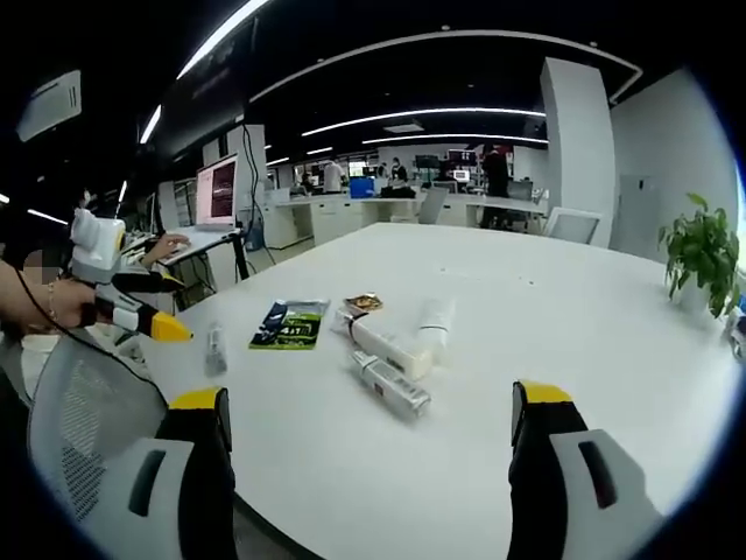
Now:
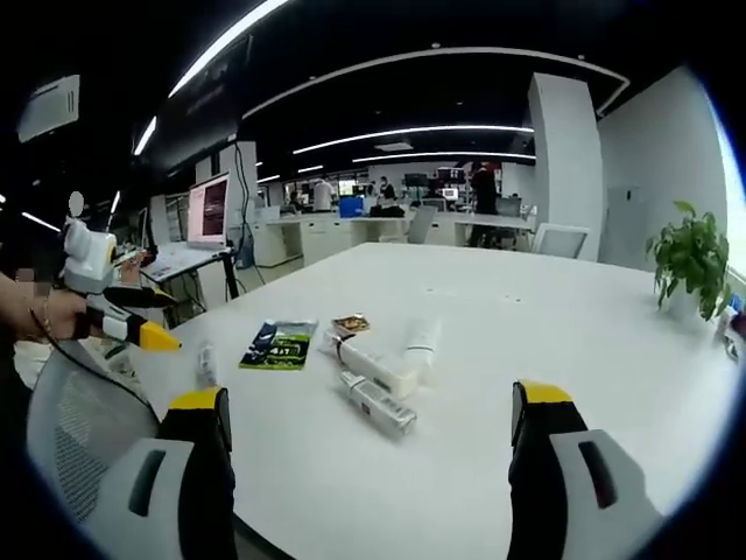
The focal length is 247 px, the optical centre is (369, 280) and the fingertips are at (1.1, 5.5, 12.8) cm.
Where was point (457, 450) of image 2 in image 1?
[470, 433]
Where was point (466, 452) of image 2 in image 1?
[480, 435]
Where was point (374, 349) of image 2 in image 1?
[387, 329]
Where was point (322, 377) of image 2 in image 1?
[334, 357]
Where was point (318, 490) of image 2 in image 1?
[330, 473]
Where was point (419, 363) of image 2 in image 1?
[432, 343]
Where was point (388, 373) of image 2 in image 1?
[402, 353]
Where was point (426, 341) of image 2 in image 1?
[439, 320]
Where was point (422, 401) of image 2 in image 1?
[436, 382]
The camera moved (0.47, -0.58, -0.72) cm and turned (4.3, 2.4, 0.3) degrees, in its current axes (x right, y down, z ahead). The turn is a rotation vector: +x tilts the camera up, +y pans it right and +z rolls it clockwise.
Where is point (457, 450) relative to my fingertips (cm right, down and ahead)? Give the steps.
Match in image 1: (470, 433)
Lens distortion: too large to triangulate
Estimated depth ≈ 19.9 cm
Right of the camera ≈ 9.1 cm
Down from the camera ≈ 17.6 cm
From the fingertips = (right, down, depth) - fingertips = (9.1, 17.6, 19.9) - (1.1, 5.5, 12.8) = (8.0, 12.1, 7.1) cm
Is that point where the fingertips would close? no
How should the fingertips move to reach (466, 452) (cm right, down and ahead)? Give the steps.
Match in image 1: (480, 435)
Lens distortion: too large to triangulate
Estimated depth ≈ 19.5 cm
Right of the camera ≈ 10.0 cm
Down from the camera ≈ 17.7 cm
From the fingertips = (right, down, depth) - fingertips = (10.0, 17.7, 19.5) - (1.1, 5.5, 12.8) = (8.9, 12.2, 6.7) cm
Is that point where the fingertips would close? no
